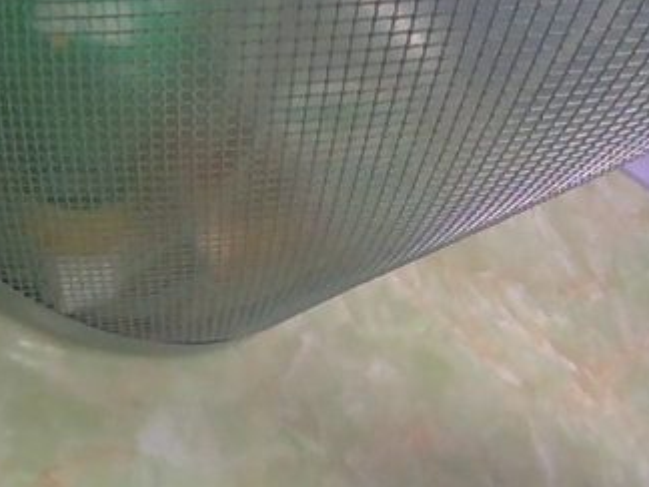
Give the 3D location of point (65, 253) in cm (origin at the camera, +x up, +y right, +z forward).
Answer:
(-0.3, -7.7, 24.1)

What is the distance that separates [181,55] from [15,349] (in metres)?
0.122

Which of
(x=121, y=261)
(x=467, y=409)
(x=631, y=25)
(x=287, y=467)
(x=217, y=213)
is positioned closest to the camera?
(x=631, y=25)

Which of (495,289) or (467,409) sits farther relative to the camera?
(495,289)

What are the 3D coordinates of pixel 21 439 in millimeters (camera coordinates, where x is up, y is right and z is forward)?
(-58, -90, 240)

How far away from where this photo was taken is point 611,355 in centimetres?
51.8

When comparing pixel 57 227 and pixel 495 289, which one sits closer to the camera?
pixel 57 227

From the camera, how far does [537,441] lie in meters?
0.418

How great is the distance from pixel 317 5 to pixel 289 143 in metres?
0.040

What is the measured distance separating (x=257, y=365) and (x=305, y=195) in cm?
12.5

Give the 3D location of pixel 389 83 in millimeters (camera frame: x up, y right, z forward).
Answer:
(34, 14, 167)

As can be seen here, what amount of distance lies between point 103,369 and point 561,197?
39.7 cm

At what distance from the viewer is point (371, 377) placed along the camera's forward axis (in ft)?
1.154

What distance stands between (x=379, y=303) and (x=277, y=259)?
15.1 centimetres

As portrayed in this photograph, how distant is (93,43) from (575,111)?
110 mm

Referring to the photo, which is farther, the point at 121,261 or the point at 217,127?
the point at 121,261

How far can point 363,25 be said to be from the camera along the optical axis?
157 millimetres

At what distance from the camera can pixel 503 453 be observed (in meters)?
0.393

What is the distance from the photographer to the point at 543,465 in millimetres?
413

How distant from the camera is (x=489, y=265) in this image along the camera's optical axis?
460 mm

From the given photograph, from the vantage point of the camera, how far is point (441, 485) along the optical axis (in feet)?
1.160

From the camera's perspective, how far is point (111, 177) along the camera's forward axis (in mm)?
212

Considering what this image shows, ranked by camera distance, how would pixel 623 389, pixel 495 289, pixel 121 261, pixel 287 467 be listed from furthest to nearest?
pixel 623 389, pixel 495 289, pixel 287 467, pixel 121 261
